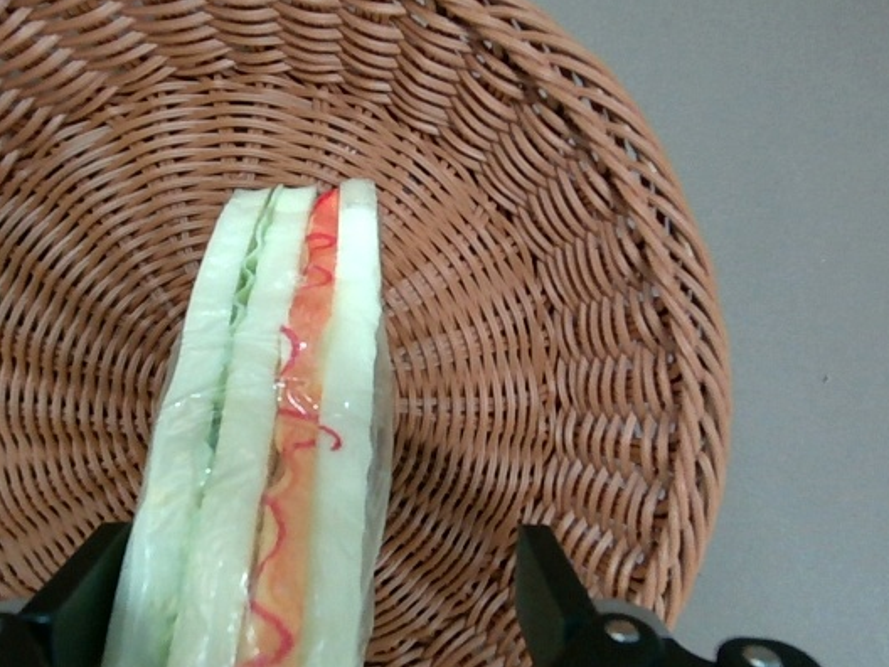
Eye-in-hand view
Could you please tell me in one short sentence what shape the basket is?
The basket is round.

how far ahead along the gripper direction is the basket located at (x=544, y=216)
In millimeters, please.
The approach depth from the fingertips to the basket located at (x=544, y=216) is about 62 millimeters.

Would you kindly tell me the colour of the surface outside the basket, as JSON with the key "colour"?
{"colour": "grey"}

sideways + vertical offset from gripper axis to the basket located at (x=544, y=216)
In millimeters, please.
The lateral and vertical move bringing the gripper in line with the basket located at (x=544, y=216) is 66 millimeters right and 79 millimeters up.

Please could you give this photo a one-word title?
Sandwich

